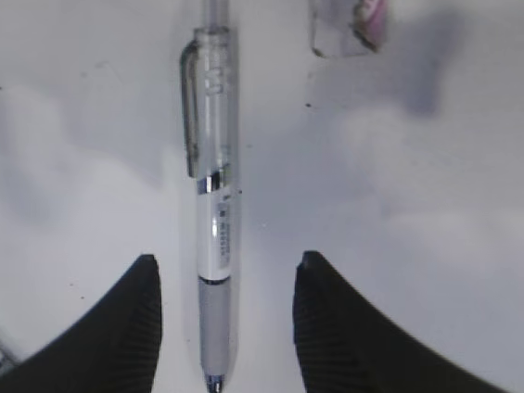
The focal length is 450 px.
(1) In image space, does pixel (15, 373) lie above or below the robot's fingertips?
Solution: Below.
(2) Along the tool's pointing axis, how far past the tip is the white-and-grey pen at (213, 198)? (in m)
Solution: Approximately 0.033 metres.
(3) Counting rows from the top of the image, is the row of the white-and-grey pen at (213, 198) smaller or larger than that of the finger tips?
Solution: Smaller.
